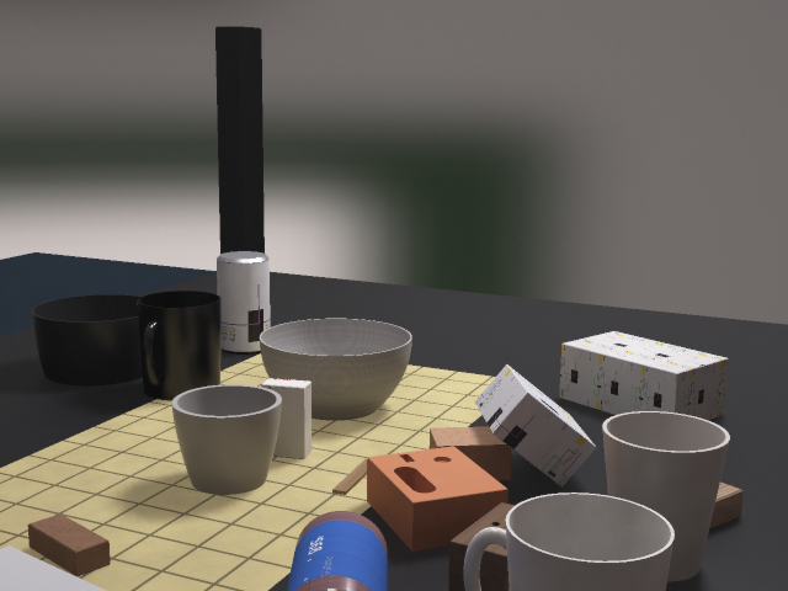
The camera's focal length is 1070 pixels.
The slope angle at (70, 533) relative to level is 0°.
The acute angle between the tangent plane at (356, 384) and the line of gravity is 19°.
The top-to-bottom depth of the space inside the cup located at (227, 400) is 6.6 cm.
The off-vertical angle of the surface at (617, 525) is 5°.
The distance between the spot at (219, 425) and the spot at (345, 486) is 12.4 cm.
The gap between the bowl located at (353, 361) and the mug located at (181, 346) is 6.0 cm.
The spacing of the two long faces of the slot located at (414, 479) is 1.9 cm.
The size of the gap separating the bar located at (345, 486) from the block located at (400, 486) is 2.3 cm.
